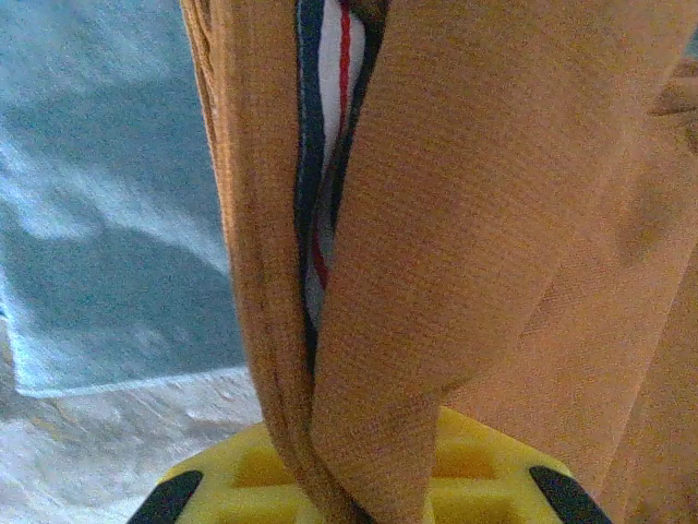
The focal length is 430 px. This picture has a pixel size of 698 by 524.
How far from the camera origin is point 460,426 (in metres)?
0.076

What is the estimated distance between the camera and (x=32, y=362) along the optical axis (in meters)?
0.204

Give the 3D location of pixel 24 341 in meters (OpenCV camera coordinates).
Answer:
(-0.159, 0.038, 0.203)

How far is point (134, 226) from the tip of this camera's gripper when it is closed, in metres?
0.183

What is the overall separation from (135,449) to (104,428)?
22mm

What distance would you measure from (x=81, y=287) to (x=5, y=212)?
5.2cm

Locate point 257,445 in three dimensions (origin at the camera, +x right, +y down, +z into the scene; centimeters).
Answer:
(-1.6, 3.1, 7.2)

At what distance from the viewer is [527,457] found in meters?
0.066

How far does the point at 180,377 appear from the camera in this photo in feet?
0.732

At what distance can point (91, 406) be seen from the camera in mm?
247

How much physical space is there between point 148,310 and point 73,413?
0.088 m

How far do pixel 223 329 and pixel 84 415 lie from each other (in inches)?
4.03

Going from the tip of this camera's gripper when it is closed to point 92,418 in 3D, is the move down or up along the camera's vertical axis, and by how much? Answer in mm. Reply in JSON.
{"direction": "down", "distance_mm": 55}

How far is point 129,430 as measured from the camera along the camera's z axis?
0.820ft

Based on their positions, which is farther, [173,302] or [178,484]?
[173,302]

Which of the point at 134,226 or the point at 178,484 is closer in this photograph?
the point at 178,484

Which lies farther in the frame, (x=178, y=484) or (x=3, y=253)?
(x=3, y=253)

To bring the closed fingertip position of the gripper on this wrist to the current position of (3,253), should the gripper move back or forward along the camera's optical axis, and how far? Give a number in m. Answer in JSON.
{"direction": "forward", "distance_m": 0.109}

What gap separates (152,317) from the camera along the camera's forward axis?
0.714 feet

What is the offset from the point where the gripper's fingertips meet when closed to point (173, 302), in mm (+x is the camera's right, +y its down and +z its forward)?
(-95, -14, 129)

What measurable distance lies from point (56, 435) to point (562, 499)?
27.8 cm

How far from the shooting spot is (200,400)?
0.262 meters

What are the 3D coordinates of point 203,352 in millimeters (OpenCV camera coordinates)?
(-80, 47, 225)

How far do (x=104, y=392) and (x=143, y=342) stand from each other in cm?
6.4

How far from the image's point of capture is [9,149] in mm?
214
